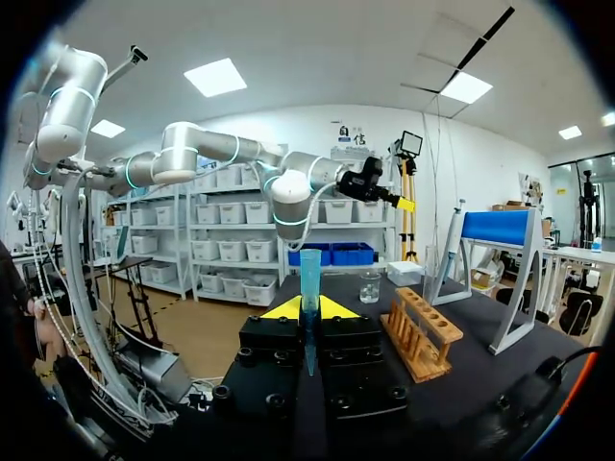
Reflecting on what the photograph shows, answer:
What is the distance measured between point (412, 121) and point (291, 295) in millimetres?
2973

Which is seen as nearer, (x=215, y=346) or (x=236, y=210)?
(x=215, y=346)

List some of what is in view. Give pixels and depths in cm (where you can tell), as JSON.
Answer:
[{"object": "white tip box", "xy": [404, 274], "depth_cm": 67.1}, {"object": "beaker", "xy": [370, 286]}, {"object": "rack", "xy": [420, 331]}]

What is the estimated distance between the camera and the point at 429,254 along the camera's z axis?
0.30 meters

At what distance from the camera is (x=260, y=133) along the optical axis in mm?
2574

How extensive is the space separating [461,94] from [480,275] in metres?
2.29

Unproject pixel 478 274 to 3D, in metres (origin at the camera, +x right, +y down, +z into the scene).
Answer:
(1.889, 0.569, 1.673)

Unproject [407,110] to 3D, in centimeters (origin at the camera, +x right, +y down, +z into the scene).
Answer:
(144.9, -170.6, 246.0)

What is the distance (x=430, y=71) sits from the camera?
1.48 m

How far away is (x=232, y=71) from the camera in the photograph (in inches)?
63.39

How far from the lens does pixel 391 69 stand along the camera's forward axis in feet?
5.34

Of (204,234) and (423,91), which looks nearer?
(423,91)

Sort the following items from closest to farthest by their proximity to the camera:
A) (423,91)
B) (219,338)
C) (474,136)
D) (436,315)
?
(436,315) < (219,338) < (423,91) < (474,136)

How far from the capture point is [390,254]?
2.27m

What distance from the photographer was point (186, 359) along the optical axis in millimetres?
1036

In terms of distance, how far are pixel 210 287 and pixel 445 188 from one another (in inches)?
135.30

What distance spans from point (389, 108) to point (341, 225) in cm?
199.2

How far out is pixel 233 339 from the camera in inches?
56.27
